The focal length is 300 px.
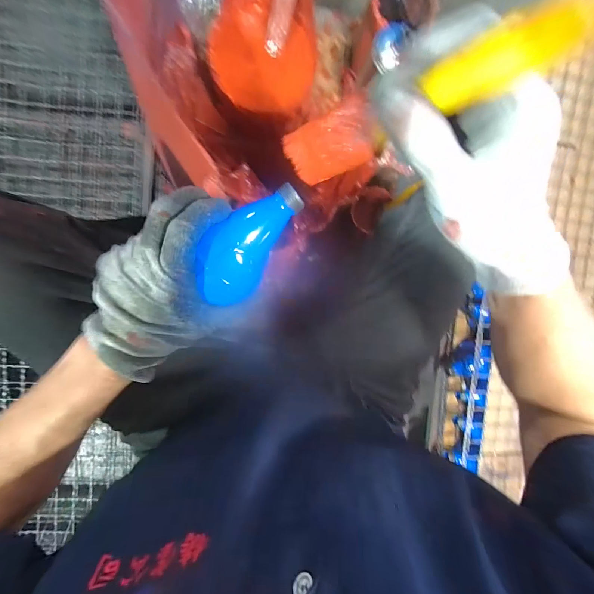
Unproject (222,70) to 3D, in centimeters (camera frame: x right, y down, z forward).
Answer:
(-10.9, -33.2, 43.4)

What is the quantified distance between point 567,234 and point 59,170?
1079mm

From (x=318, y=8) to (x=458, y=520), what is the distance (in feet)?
1.953

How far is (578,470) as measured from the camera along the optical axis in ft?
0.740

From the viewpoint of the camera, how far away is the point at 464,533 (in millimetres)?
190

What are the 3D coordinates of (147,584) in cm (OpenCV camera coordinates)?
(-8.1, 15.5, 16.0)

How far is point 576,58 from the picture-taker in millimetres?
594

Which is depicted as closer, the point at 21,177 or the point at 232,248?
the point at 232,248

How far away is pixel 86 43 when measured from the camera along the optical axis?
57.5 centimetres

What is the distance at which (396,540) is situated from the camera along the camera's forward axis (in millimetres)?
182

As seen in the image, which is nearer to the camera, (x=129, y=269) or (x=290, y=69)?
(x=129, y=269)

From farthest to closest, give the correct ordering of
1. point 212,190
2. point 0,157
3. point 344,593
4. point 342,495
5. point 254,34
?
point 0,157 → point 254,34 → point 212,190 → point 342,495 → point 344,593

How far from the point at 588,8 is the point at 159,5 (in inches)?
31.95

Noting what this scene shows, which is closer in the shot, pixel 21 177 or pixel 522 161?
pixel 522 161

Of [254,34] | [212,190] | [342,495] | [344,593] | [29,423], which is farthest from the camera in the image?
[254,34]

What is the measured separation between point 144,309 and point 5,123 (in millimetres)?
672

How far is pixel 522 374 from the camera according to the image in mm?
267

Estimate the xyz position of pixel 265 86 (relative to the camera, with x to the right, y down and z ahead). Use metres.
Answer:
(-0.050, -0.327, 0.458)

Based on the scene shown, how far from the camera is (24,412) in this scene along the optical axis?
0.244 m

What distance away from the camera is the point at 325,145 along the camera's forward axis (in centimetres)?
18.2

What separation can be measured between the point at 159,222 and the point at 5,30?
2.435 feet

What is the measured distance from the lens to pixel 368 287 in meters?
0.442

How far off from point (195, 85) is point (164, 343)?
0.476 m
